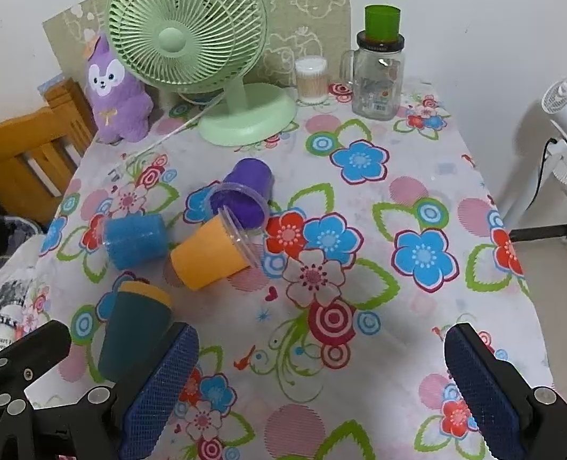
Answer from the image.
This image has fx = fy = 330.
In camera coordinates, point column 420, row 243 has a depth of 36.8 cm.
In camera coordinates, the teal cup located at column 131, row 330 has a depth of 30.1 cm.
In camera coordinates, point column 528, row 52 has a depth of 48.4 cm.
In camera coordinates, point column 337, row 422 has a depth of 26.9 cm.
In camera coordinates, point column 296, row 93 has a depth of 58.9 cm.
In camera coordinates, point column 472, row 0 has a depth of 42.4 cm.
